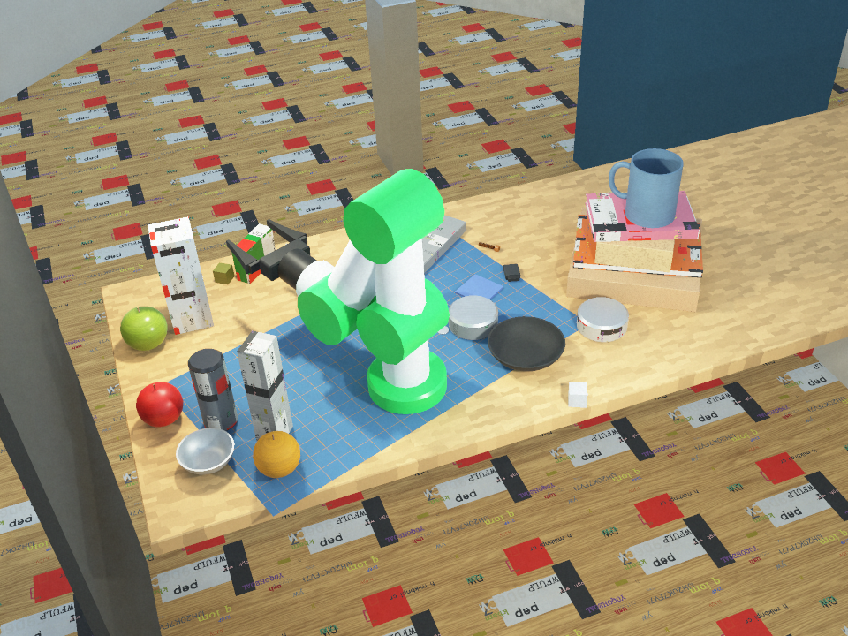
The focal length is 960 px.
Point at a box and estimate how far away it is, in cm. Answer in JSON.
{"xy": [255, 247], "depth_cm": 174.4}
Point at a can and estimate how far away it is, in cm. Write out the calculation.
Position in the image: (602, 319)
Edge pixels: (577, 316), (627, 323)
Size in pixels = sqrt((627 - 577)^2 + (323 - 316)^2) = 50 px
Actual size ≈ 8.4 cm
Distance from the camera = focal length * actual size / size in pixels = 960 * 8.4 / 50 = 161.3 cm
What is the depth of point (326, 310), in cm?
142.9
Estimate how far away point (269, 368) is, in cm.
135.9
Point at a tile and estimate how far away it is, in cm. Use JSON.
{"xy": [479, 287], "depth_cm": 171.9}
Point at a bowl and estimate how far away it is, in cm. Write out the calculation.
Position in the image: (205, 450)
Edge pixels: (177, 450), (233, 450)
Size in pixels = 233 - 177 = 56 px
Actual size ≈ 8.3 cm
Distance from the camera = focal length * actual size / size in pixels = 960 * 8.3 / 56 = 142.3 cm
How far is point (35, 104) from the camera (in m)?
4.139
